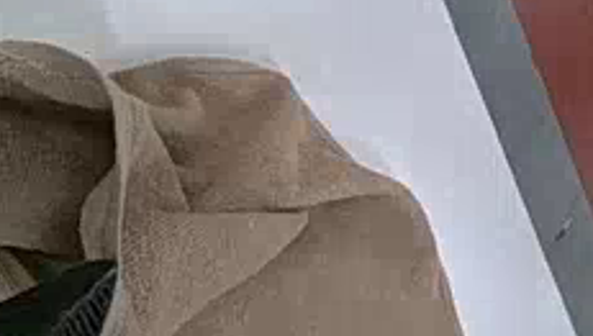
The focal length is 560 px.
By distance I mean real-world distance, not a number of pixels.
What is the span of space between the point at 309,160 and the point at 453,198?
7.69 inches

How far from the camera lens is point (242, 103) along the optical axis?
336 millimetres

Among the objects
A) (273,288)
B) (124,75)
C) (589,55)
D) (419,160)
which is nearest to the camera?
(124,75)

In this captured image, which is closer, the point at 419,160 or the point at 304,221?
the point at 304,221

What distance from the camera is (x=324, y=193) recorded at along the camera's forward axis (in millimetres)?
351

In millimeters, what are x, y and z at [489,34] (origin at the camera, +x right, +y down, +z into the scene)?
(712, -492, 1966)

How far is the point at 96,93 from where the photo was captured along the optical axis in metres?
0.271

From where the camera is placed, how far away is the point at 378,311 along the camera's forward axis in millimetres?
415

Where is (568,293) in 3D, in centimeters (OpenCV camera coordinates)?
(108.0, 49.9, 217.2)

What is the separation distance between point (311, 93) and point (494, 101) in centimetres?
170.3

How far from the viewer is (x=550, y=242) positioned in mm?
2109

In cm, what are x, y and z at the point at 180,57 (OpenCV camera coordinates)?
(-6.8, -6.6, 33.0)

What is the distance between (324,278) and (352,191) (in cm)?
7.0

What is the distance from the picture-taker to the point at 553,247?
6.969 ft

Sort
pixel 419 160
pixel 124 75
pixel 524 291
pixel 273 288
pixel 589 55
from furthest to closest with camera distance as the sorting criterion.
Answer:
pixel 589 55
pixel 524 291
pixel 419 160
pixel 273 288
pixel 124 75

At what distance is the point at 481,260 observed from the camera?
0.513m

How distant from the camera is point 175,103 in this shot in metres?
0.318

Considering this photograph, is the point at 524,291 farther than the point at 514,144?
No

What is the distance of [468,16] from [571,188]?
904 mm

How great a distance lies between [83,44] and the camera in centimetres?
31.6

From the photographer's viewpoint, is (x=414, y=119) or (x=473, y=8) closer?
(x=414, y=119)

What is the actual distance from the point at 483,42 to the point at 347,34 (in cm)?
167.4

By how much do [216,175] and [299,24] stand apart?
148 mm
